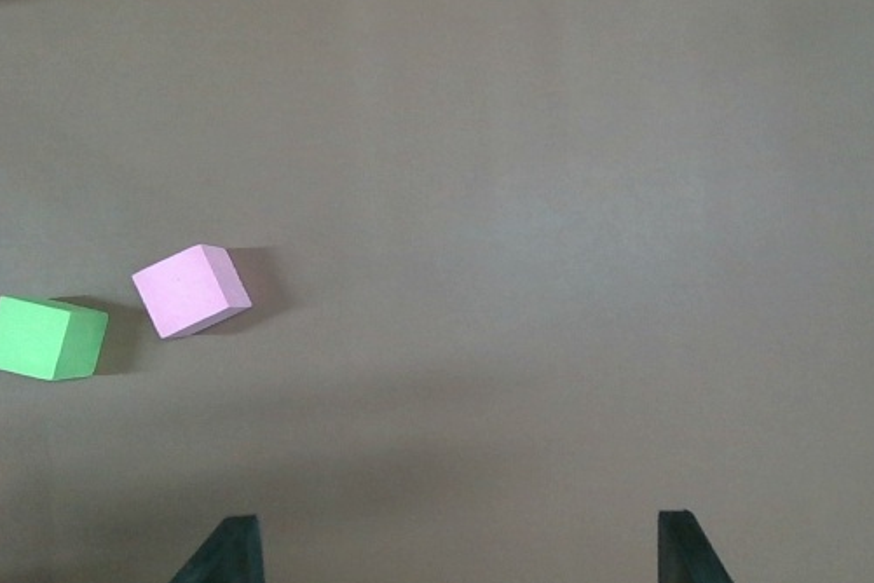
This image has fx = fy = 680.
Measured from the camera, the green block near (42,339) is 55cm away.
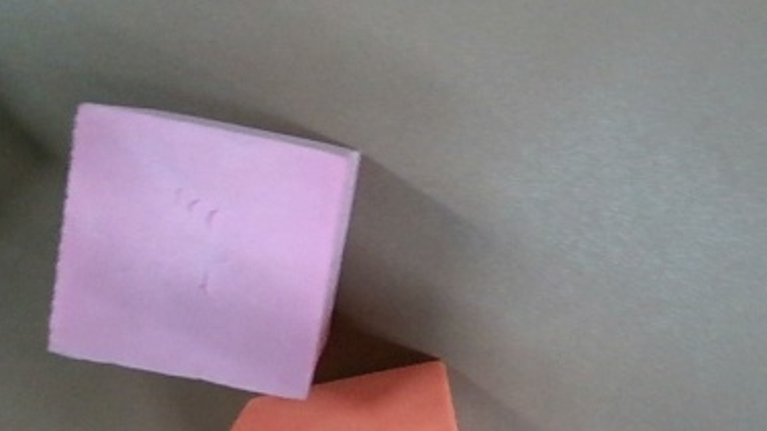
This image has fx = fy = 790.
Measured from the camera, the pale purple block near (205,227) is 18cm away.
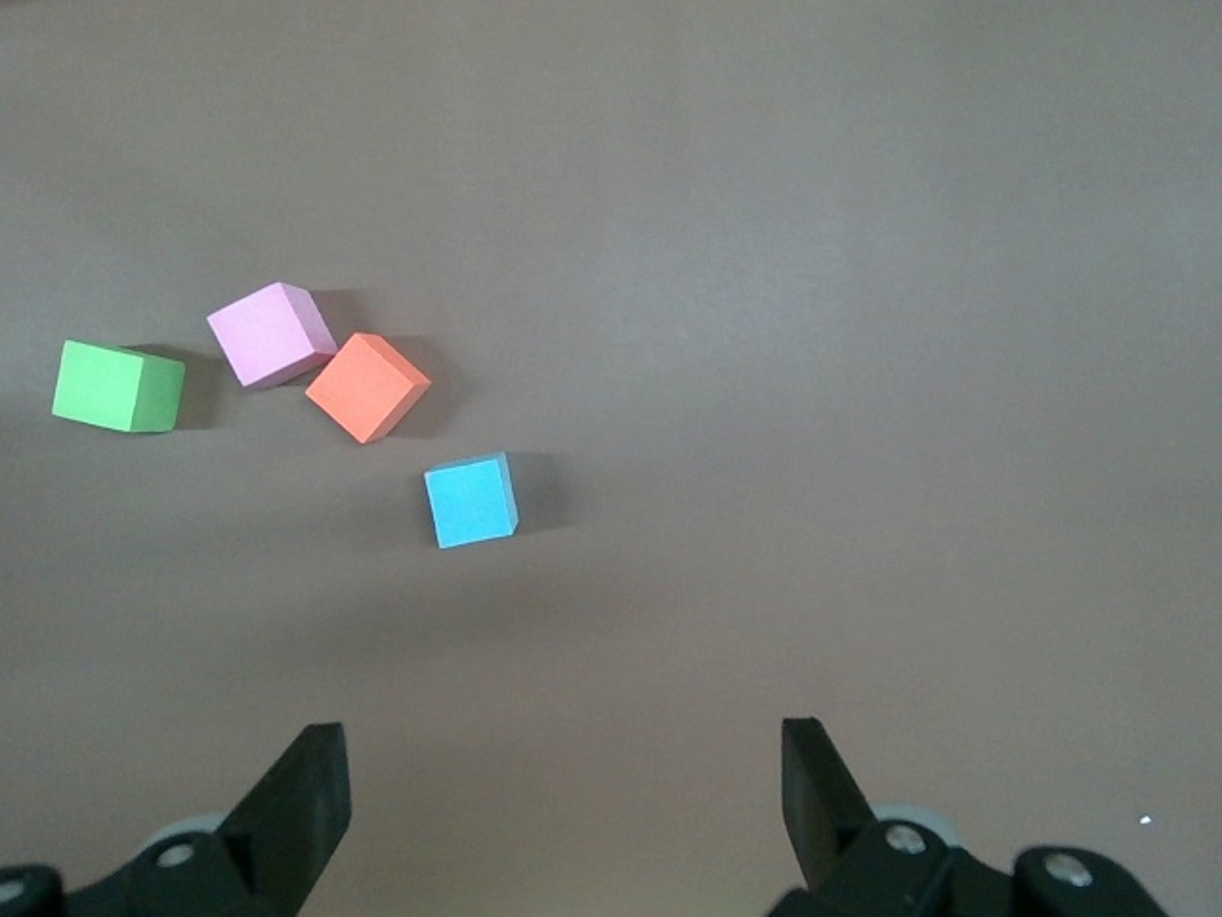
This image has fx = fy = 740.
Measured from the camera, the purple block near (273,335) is 56cm away.
